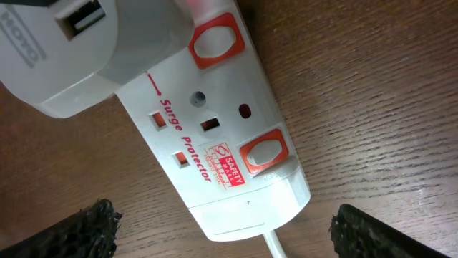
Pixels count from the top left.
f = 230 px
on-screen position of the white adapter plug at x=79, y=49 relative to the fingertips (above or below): above
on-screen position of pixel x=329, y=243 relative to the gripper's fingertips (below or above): below
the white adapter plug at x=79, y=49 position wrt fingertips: left 1.6 inches, up 2.5 inches, back 0.1 inches
